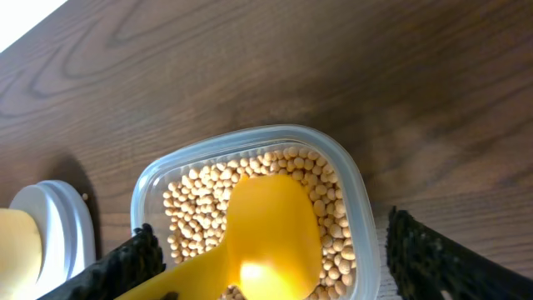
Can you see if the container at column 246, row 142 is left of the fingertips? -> yes
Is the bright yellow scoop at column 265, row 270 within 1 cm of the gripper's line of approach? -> no
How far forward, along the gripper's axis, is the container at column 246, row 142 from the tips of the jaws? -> 8 cm ahead.
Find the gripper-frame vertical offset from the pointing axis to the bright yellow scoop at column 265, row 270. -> The gripper should go 2 cm down.
